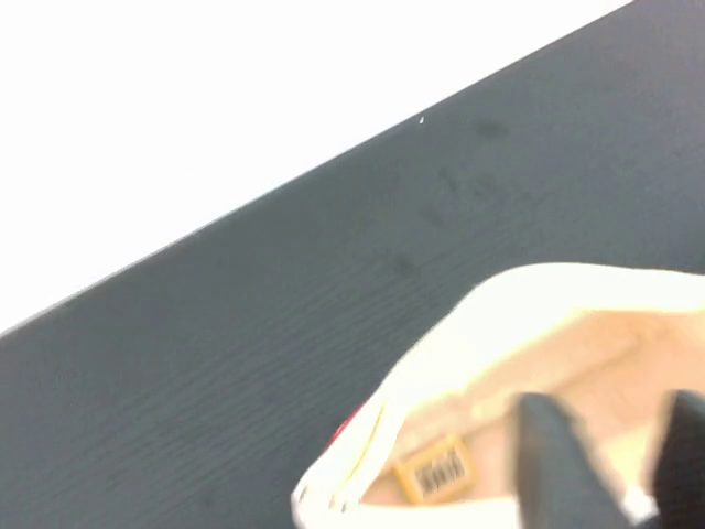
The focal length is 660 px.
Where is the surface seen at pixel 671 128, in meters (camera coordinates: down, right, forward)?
(-0.092, 0.204, 0.424)

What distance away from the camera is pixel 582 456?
0.289 feet

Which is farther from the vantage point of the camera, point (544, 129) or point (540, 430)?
point (544, 129)

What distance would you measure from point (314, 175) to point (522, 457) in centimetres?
34.1

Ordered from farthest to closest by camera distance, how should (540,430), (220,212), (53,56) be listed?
(220,212) > (53,56) > (540,430)

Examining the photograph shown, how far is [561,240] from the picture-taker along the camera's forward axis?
1.268ft

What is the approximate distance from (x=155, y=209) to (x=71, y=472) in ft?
0.496

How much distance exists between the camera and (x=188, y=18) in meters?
0.328

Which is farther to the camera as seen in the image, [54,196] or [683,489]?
[54,196]

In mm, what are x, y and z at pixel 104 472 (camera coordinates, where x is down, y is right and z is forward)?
(99, -121, 332)

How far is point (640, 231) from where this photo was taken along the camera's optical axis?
1.270 ft

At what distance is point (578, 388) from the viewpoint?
332 mm

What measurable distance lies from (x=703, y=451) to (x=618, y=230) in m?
0.308

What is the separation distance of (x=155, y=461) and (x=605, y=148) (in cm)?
32.0

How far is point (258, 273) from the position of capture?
1.254ft

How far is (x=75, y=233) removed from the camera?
1.228ft

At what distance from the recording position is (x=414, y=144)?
0.426 m

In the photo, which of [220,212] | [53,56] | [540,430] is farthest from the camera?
[220,212]

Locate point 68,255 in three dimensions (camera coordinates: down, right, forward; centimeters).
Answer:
(-1.0, -15.9, 38.2)

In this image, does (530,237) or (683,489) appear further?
(530,237)

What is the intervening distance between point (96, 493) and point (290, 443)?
97 mm

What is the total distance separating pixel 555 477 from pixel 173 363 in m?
0.301

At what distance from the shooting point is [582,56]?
45.8 cm
